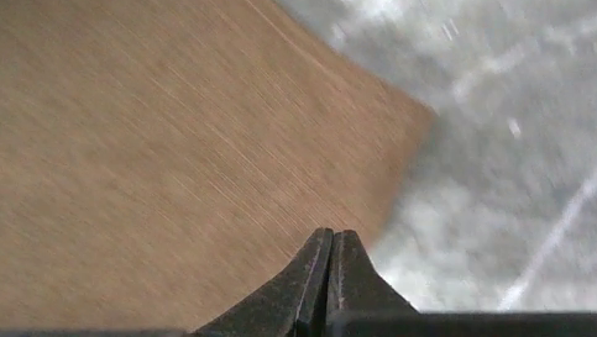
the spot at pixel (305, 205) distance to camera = 20.8 centimetres
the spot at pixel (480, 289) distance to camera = 19.5 centimetres
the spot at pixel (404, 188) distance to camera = 19.9 centimetres
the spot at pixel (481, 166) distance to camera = 19.2 centimetres
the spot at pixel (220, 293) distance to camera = 21.9 centimetres
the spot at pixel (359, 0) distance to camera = 19.8 centimetres
